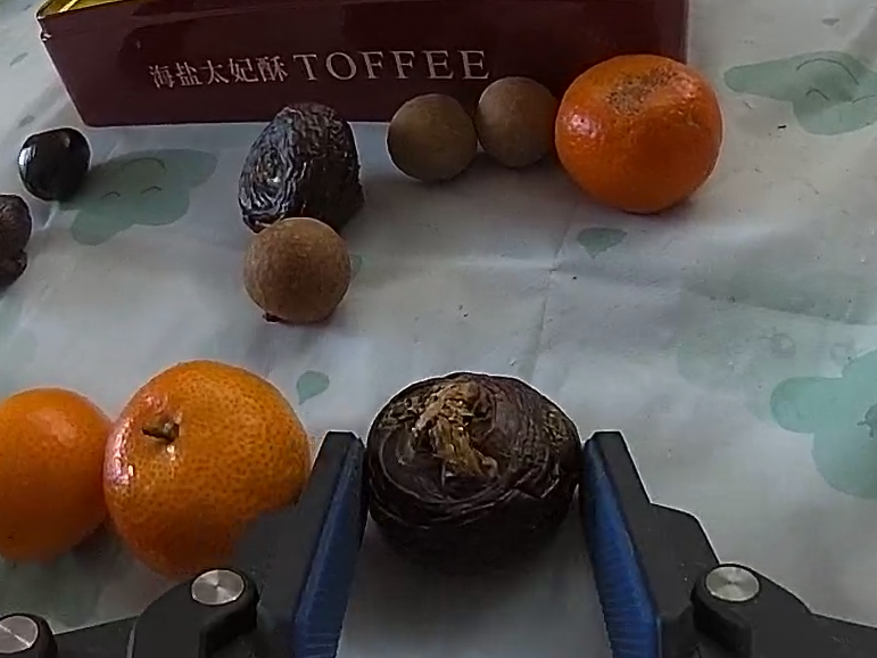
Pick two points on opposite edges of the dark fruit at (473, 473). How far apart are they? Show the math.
Real size ~ 3.4 cm
Endpoints: (473, 373), (473, 569)
Apparent size = 569 - 373 = 196 px
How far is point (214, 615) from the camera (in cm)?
6.9
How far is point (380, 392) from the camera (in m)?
0.146
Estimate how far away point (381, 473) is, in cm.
11.1
